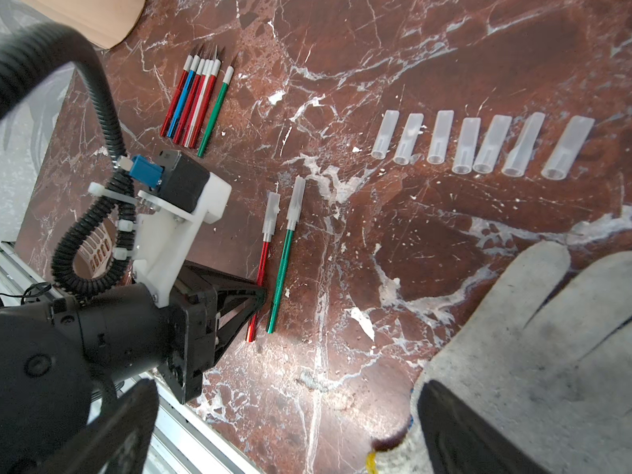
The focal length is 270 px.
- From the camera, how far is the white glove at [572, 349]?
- 18.1 cm
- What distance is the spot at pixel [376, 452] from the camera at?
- 20.9 cm
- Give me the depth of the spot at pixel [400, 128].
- 24.7 cm
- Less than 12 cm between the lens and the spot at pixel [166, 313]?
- no
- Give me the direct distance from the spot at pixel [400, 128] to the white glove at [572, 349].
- 18.5 cm
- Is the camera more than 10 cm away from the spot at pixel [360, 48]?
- yes
